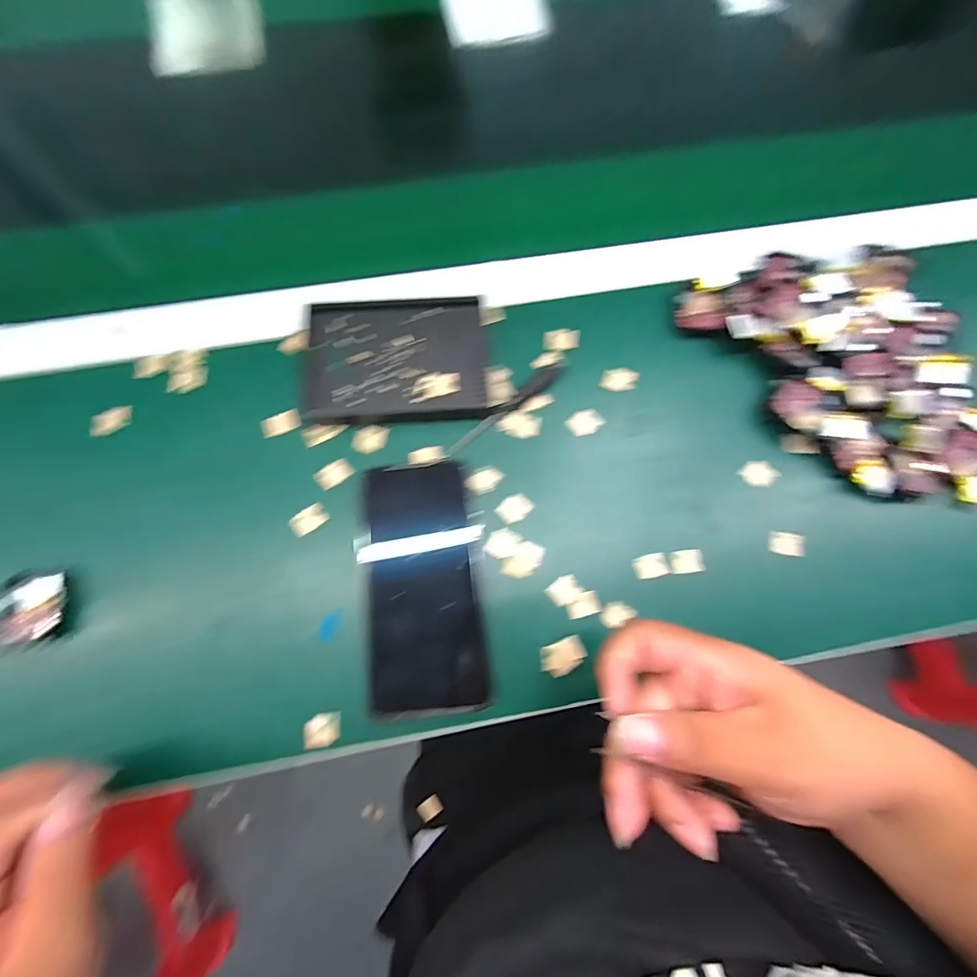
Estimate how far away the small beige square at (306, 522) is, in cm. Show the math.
Edges: (291, 531), (325, 509)
Real span across the view ≈ 2.8 cm
Apparent span = √((325 − 291)² + (531 − 509)²) = 40 px
Focal length ≈ 440 px
Distance from the camera = focal length × real span / apparent span = 440 × 2.8 / 40 = 30.8 cm
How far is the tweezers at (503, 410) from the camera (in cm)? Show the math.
Edges: (451, 457), (559, 362)
Real span across the view ≈ 10.8 cm
Apparent span = √((559 − 451)² + (457 − 362)²) = 144 px
Distance from the camera = focal length × real span / apparent span = 440 × 10.8 / 144 = 33.0 cm
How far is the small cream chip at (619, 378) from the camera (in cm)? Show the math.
Edges: (600, 380), (638, 380)
Real span across the view ≈ 3.0 cm
Apparent span = 638 − 600 = 38 px
Distance from the camera = focal length × real span / apparent span = 440 × 3.0 / 38 = 34.7 cm
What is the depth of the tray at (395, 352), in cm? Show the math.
Edges: (301, 365), (488, 356)
Real span across the view ≈ 14.0 cm
Apparent span = √((488 − 301)² + (365 − 356)²) = 187 px
Distance from the camera = focal length × real span / apparent span = 440 × 14.0 / 187 = 32.9 cm
